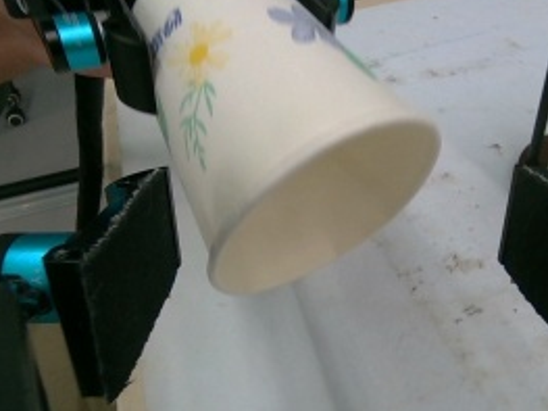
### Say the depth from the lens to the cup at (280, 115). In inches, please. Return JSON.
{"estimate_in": 3.8}

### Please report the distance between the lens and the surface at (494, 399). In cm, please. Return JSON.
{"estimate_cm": 18.5}

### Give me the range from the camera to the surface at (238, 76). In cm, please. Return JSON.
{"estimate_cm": 10.5}

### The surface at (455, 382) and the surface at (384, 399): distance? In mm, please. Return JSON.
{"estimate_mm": 33}

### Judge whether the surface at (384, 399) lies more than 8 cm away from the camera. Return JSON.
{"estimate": true}

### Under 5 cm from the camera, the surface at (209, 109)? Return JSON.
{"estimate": false}

